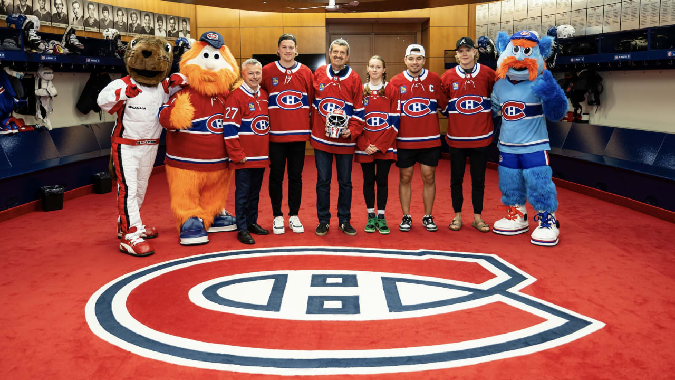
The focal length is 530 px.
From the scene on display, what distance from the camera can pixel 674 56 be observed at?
16.1 ft

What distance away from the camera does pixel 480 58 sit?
26.8 feet

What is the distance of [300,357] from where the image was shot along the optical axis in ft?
7.43

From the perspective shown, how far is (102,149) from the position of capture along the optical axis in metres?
6.66

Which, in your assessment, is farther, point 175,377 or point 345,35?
point 345,35

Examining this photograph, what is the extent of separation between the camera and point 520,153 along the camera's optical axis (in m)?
3.97

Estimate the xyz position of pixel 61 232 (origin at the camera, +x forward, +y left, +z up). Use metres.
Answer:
(4.31, 2.23, -0.34)

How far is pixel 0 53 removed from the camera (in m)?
4.99

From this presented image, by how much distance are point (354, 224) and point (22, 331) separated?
263 centimetres

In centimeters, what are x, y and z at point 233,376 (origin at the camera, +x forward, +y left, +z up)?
(211, 41, -74)

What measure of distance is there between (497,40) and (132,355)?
338cm

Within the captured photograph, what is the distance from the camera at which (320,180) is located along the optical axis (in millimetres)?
4074

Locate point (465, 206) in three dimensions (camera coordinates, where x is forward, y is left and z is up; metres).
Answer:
(5.21, -1.25, -0.16)

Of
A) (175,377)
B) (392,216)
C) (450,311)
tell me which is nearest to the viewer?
(175,377)

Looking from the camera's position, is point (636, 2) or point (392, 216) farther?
point (636, 2)

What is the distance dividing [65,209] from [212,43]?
255 cm

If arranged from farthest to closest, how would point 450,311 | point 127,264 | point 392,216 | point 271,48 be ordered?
point 271,48 > point 392,216 > point 127,264 > point 450,311

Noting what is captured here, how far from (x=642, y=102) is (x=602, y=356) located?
15.5ft

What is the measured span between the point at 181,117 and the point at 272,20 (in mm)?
6343

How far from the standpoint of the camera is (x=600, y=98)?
21.7ft

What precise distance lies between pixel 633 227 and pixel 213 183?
3430mm

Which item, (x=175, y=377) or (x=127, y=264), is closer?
(x=175, y=377)

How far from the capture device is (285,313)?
8.87 ft
